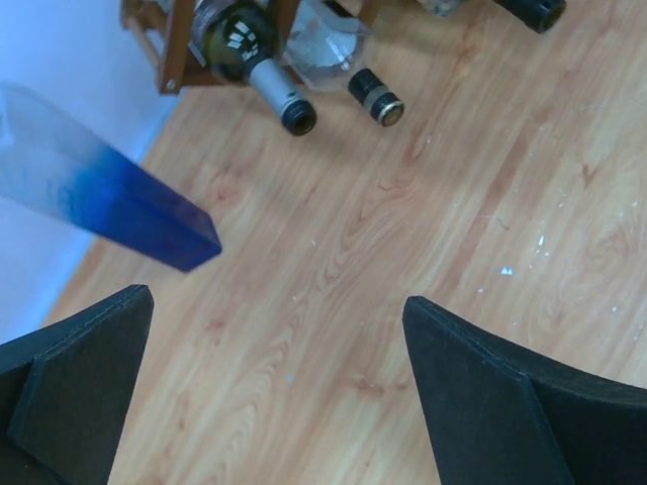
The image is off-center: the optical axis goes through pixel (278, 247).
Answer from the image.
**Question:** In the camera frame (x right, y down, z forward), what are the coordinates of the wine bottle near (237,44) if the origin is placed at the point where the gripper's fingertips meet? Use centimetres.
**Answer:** (-3.5, -19.3, 22.6)

